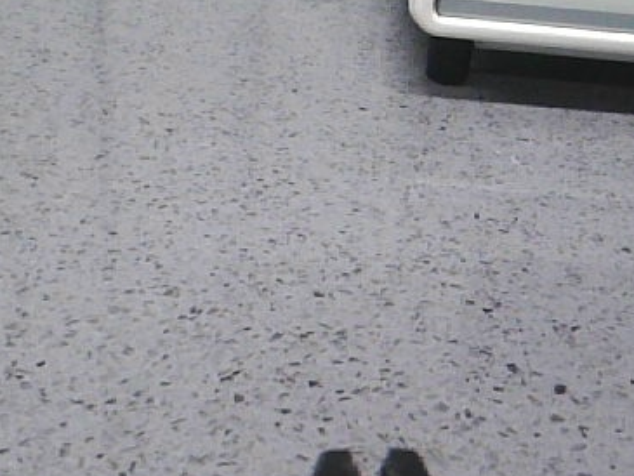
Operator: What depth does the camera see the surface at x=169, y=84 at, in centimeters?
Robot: 33.1 cm
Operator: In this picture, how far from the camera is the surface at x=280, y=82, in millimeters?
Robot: 337 mm
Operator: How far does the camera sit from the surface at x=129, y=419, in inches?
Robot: 7.3 in
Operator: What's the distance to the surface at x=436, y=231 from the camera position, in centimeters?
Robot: 24.7 cm
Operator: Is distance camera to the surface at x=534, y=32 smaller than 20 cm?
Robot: No
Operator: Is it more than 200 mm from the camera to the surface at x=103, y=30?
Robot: Yes
